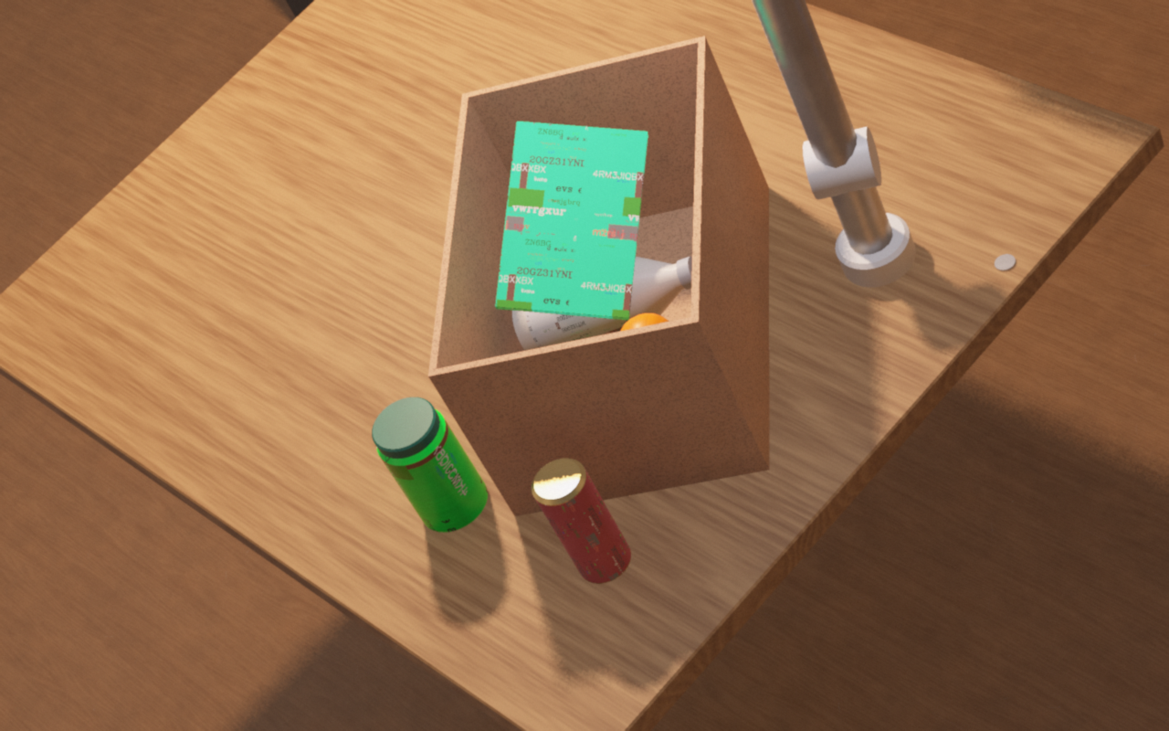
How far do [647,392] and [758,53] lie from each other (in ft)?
2.014

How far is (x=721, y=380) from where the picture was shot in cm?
218.0

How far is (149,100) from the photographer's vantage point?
4359 mm

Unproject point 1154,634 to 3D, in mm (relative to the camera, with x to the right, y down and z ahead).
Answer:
(694, 327, 2913)

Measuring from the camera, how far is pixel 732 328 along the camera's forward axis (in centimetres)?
224.3

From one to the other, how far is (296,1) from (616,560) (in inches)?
86.38

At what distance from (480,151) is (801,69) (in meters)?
0.406

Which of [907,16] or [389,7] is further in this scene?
[907,16]

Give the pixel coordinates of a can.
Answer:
(581, 520)

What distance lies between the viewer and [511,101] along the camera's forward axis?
2.439 meters

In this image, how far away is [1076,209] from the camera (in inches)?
92.59

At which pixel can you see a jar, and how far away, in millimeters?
(429, 464), 2287 millimeters

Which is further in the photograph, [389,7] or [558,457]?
[389,7]

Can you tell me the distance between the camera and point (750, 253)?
237.6 cm

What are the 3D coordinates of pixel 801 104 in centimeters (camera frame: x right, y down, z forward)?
(20.1, -24.1, 221.5)

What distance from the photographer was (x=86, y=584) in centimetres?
361.2

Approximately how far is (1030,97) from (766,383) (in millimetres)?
431

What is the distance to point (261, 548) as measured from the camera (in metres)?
2.444

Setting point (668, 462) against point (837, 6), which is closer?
point (668, 462)
